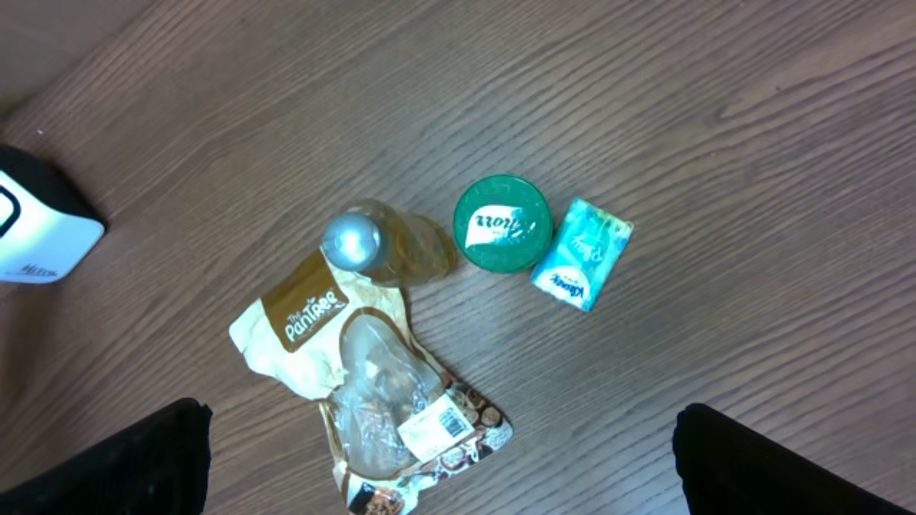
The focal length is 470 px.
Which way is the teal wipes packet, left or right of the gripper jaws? Right, no doubt.
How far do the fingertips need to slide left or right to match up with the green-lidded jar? Best guess: 0.031 meters to the right.
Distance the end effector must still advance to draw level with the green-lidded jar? 0.209 meters along the approach axis.
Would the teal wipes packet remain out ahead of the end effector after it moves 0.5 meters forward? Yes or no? no
